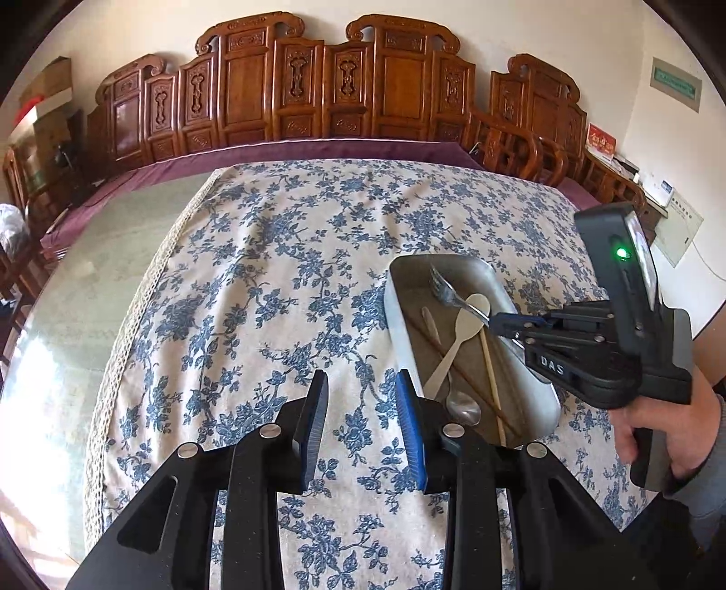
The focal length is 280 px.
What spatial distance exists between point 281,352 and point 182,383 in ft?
0.37

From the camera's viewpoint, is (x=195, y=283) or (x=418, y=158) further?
(x=418, y=158)

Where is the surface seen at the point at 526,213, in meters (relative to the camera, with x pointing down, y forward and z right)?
(-0.207, 0.507, 0.357)

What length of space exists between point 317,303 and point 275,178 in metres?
0.34

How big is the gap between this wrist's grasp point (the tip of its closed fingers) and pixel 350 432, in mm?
115

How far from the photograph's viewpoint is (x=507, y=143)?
2.625ft

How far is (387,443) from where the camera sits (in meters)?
0.21

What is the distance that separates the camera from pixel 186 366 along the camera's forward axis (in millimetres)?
243

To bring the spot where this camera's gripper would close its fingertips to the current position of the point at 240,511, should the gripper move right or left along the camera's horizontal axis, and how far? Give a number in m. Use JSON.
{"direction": "left", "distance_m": 0.027}

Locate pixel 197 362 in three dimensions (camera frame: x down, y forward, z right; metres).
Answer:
(0.055, 0.247, -0.170)

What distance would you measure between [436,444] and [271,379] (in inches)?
8.08

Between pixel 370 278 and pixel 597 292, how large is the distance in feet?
1.36

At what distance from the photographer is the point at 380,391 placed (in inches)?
9.69

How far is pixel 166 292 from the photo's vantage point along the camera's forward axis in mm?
304

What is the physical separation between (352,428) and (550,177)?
102.6 cm

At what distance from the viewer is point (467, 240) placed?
1.344 feet

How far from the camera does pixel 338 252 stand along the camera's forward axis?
0.37 metres

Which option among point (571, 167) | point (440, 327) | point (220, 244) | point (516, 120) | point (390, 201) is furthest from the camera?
point (571, 167)

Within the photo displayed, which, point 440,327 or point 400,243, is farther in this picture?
point 400,243

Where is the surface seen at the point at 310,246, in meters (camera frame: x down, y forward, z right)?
(-0.085, 0.369, -0.071)

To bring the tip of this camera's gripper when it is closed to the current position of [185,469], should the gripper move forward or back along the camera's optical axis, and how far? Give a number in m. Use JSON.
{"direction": "back", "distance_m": 0.074}

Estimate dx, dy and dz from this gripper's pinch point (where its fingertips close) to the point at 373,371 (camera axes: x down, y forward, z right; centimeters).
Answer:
(2.5, 12.8, 1.1)

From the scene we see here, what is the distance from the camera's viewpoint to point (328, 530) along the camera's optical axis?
0.539ft

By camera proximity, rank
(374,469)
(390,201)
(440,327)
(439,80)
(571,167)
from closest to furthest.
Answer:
(374,469) → (440,327) → (390,201) → (439,80) → (571,167)

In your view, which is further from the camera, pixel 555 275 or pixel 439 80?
pixel 439 80

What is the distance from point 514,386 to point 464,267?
14.5cm

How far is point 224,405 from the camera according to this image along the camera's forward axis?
224mm
